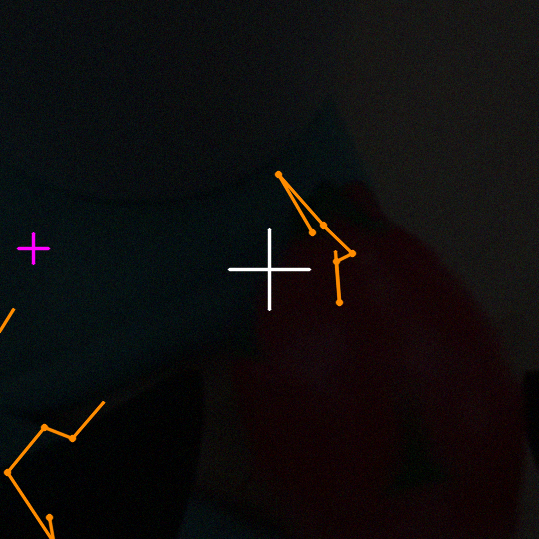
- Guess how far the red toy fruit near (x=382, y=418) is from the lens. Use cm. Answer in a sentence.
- The red toy fruit near (x=382, y=418) sits about 8.0 cm away.
